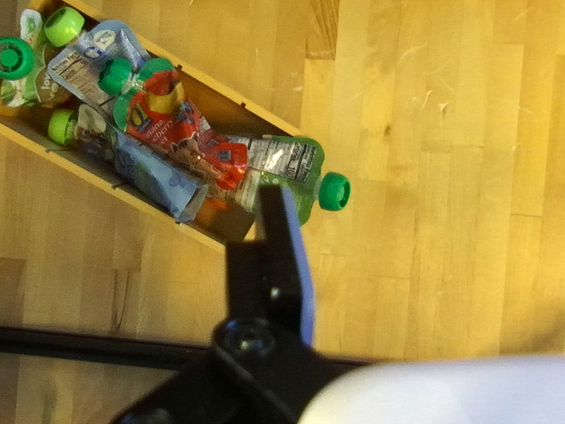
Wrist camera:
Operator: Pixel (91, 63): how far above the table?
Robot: 0.096 m
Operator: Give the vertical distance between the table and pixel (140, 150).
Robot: 0.085 m
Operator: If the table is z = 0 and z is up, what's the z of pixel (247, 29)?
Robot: 0.000 m
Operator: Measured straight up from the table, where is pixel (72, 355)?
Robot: 0.018 m
